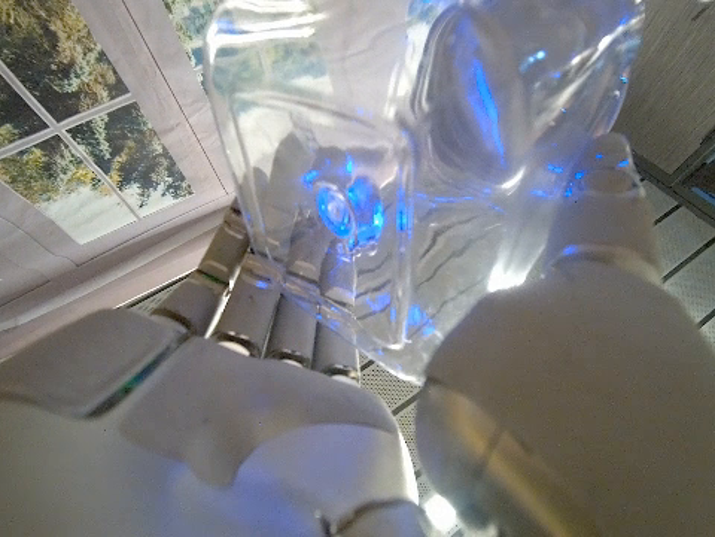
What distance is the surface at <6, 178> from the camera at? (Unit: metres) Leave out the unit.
0.48

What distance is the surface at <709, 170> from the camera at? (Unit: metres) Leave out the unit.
1.56

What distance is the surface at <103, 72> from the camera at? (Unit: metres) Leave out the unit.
0.46

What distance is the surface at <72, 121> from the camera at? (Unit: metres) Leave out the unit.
0.47

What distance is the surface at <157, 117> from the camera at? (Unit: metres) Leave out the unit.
0.53

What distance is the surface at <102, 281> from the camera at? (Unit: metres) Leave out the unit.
0.68

